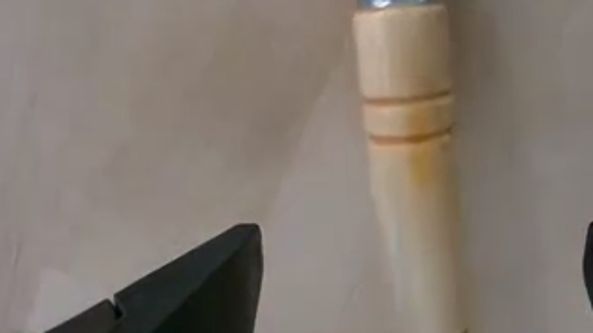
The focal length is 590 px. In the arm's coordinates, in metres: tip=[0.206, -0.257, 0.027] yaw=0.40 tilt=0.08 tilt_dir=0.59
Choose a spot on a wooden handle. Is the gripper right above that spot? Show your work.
Wooden handle: at (405, 182)
Spot straight below the gripper: (415, 235)
Gap right in the image ≈ -0.002 m
Gap up in the image ≈ 0.011 m
Image right, in the arm's axes = (cos(yaw), sin(yaw)) = (cos(0.40), sin(0.40)) = (0.921, 0.389)
Image up, in the arm's axes = (-sin(yaw), cos(yaw)) = (-0.389, 0.921)
Move = gap right × image right + gap up × image up = -0.002 × (0.921, 0.389) + 0.011 × (-0.389, 0.921) = (-0.006, 0.009) m
Target = tip + move = (0.206, -0.257) + (-0.006, 0.009) = (0.200, -0.248) m
Distance to move = √((-0.006)² + 0.009²) = 0.011 m
Lined up (within 0.02 m)? 0.011 < 0.02, so yes
